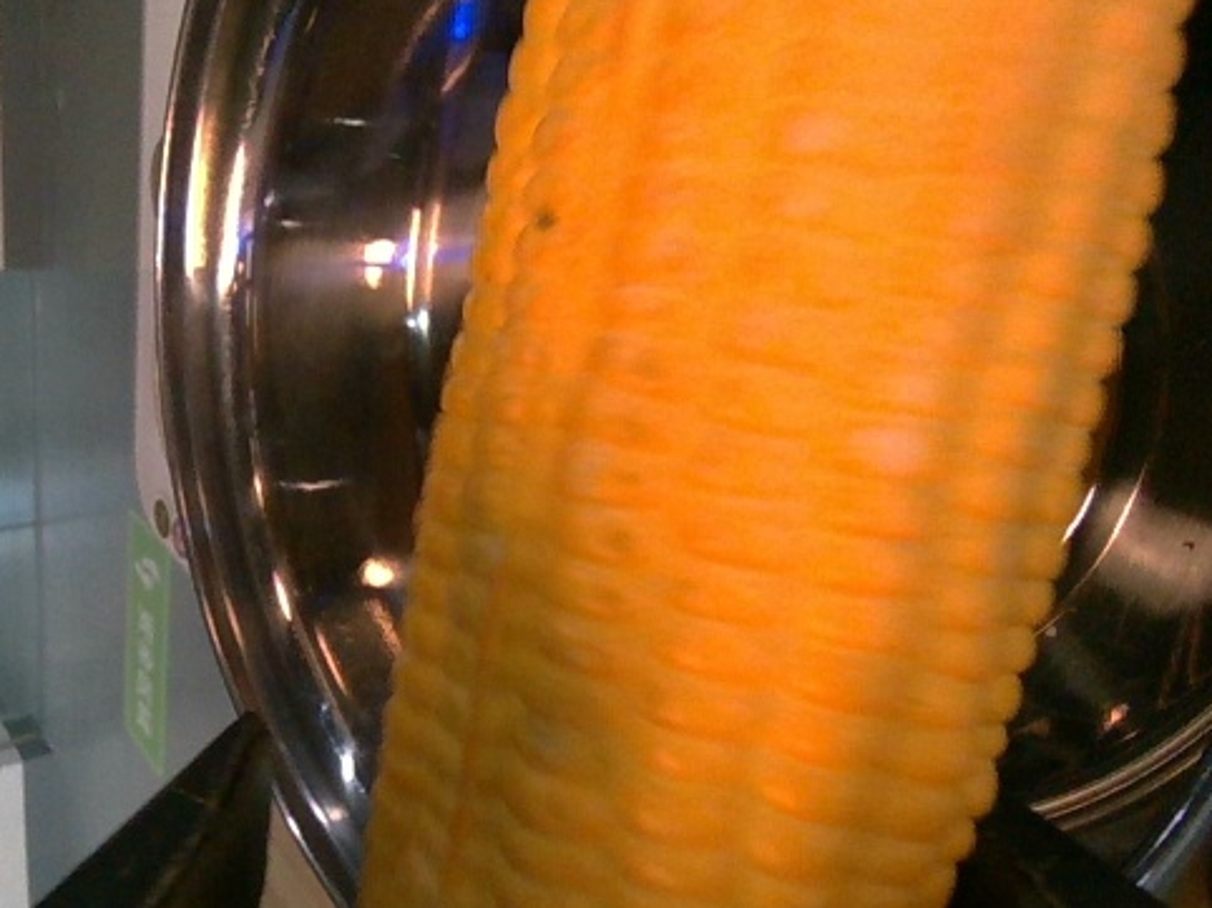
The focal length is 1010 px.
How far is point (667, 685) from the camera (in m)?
0.069
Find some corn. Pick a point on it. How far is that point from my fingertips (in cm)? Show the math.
Where the fingertips would meet: pixel (564, 755), depth ≈ 10.0 cm
Corn: pixel (765, 519), depth ≈ 6.7 cm
Ahead = object depth - fingertip depth = 6.7 - 10.0 = -3.3 cm
Right of the fingertips ≈ 1.1 cm
Down from the fingertips ≈ -2.3 cm
Total distance = √(ahead² + right² + down²) = √((-3.3)² + 1.1² + (-2.3)²) = 4.2 cm
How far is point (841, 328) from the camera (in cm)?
6.5
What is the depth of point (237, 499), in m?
0.241
